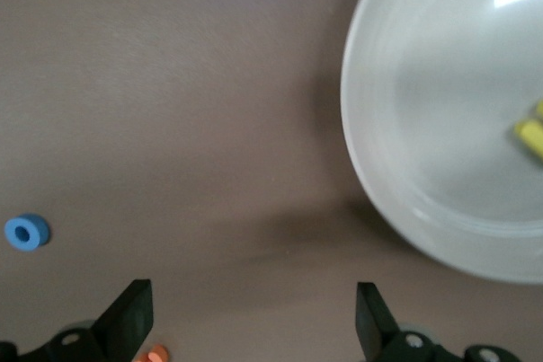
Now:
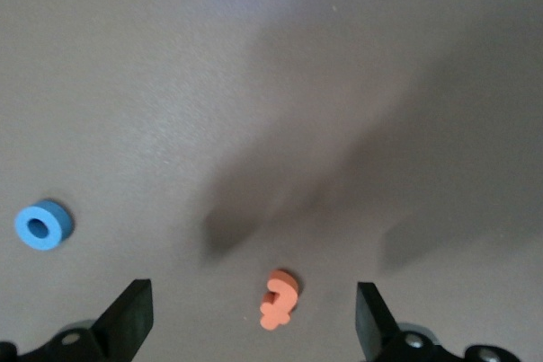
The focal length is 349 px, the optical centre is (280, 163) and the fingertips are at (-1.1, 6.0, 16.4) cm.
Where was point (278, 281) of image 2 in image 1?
[154, 354]
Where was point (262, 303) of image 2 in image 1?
[138, 360]
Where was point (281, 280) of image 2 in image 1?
[156, 354]
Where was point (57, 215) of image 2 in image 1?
[37, 223]
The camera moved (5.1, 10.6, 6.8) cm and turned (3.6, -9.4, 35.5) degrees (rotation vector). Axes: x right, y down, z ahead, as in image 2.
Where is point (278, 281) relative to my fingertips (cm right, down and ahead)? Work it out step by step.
Same point in image 1: (154, 354)
Lens distortion: small
Corrected for the turn = (154, 354) rotated by (-3.6, 9.4, -35.5) degrees = (350, 401)
Disparity in y = 401 - 281 = 120 px
Pixels from centre = 401 - 163 = 238 px
Depth = (focal length * move down - pixels from centre * move ahead) / disparity = (349 * 10.6 - 238 * 6.8) / 120 = (3699.4 - 1618.4) / 120 = 2081 / 120 = 17.3 cm
Right of the camera = (x - centre x) * depth / focal length = (278 - 280) * 17.3 / 349 = -0.1 cm
Down from the camera = (y - centre y) * depth / focal length = (281 - 163) * 17.3 / 349 = 5.8 cm
From the fingertips = (right, down, depth) - fingertips = (-0.1, 5.8, 17.3) - (-1.1, 6.0, 16.4) = (1.0, -0.2, 0.9) cm
Between the fingers? maybe
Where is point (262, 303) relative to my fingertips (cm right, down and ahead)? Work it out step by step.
Same point in image 1: (138, 360)
Lens distortion: small
Corrected for the turn = (138, 360) rotated by (-3.6, 9.4, -35.5) degrees = (340, 414)
Disparity in y = 414 - 303 = 111 px
Pixels from centre = 414 - 163 = 251 px
Depth = (focal length * move down - pixels from centre * move ahead) / disparity = (349 * 10.6 - 251 * 6.8) / 111 = (3699.4 - 1706.8) / 111 = 1992.6 / 111 = 18.0 cm
Right of the camera = (x - centre x) * depth / focal length = (262 - 280) * 18.0 / 349 = -0.9 cm
Down from the camera = (y - centre y) * depth / focal length = (303 - 163) * 18.0 / 349 = 7.2 cm
From the fingertips = (right, down, depth) - fingertips = (-0.9, 7.2, 18.0) - (-1.1, 6.0, 16.4) = (0.2, 1.2, 1.6) cm
Between the fingers? maybe
